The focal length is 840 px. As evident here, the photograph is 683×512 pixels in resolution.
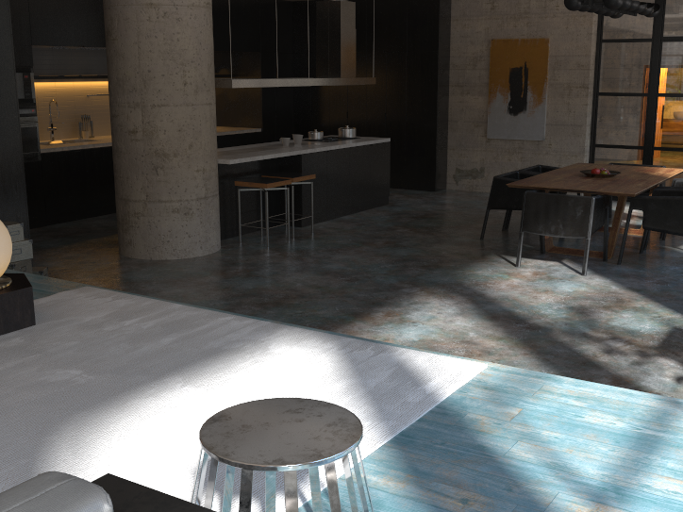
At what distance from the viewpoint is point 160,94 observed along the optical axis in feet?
27.0

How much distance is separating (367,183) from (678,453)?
8527 millimetres

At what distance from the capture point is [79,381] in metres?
3.96

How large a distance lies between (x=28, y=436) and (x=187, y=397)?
0.69m

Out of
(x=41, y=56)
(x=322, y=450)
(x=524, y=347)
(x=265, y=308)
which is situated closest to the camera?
(x=322, y=450)

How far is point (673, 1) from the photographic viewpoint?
11.5 m

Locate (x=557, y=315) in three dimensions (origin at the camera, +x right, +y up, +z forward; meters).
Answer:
(1.71, -0.47, 6.60)

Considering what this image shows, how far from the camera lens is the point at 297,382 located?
3950 millimetres

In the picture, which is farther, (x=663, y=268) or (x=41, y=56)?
(x=41, y=56)

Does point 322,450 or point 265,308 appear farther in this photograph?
point 265,308

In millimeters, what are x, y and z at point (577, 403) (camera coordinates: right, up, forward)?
(1051, -655, 3698)

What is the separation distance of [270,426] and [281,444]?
0.39 feet

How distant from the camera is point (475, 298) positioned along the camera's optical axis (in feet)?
23.3

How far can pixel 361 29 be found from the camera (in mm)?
13490

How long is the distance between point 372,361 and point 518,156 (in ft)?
30.4

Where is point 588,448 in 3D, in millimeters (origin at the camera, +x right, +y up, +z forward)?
(966, -754, 3254)

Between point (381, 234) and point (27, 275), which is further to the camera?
point (381, 234)

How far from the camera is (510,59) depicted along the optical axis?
12626 mm

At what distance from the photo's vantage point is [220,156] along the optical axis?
9.44m

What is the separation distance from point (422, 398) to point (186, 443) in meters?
1.07

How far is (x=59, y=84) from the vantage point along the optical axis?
11.6 m

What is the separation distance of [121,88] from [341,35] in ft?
12.2

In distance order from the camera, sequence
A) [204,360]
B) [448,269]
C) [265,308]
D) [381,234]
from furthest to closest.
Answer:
[381,234]
[448,269]
[265,308]
[204,360]
